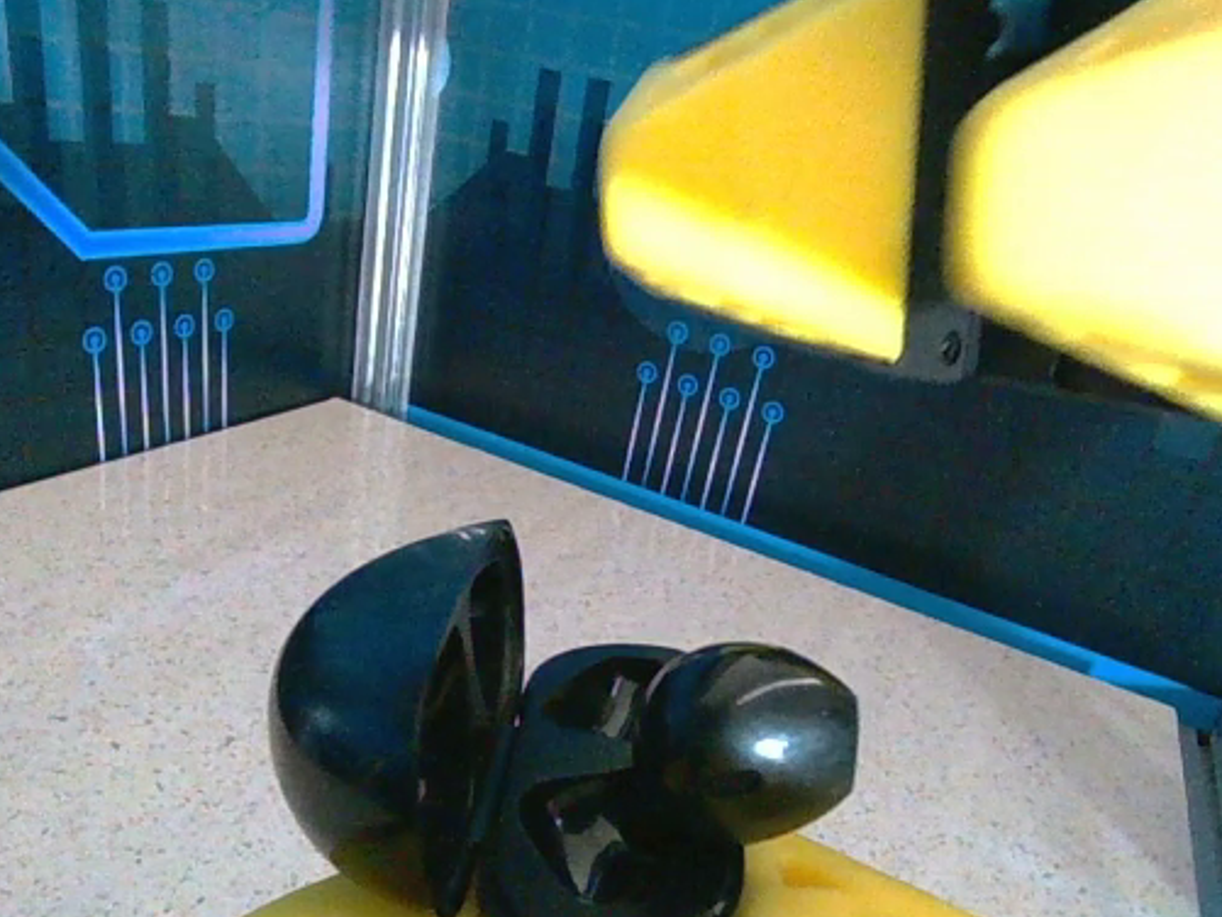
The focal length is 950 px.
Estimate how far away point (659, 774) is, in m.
0.070
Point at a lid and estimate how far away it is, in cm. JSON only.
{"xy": [398, 671], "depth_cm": 6.8}
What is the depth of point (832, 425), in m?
0.723
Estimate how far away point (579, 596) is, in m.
0.609
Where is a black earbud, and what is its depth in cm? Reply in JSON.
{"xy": [745, 727], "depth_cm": 6.6}
